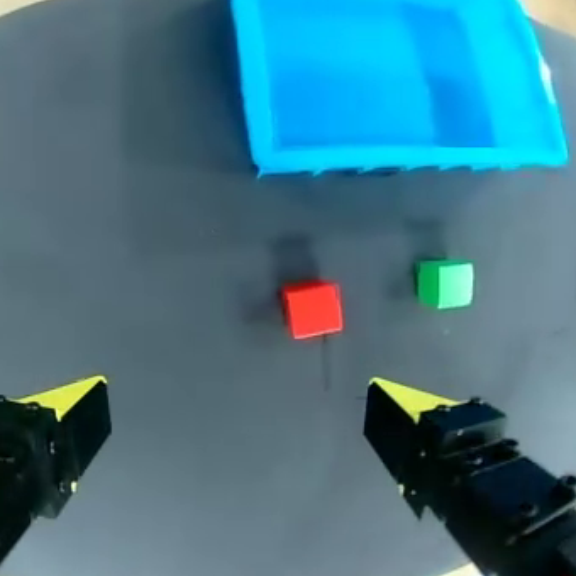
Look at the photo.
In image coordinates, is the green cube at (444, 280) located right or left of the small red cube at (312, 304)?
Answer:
Right
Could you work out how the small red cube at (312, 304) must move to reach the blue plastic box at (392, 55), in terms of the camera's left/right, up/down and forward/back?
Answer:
Right 73 millimeters; up 180 millimeters; forward 16 millimeters
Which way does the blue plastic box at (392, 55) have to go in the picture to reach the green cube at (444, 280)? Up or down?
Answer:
Down
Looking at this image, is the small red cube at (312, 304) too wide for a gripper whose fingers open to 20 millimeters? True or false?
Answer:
True
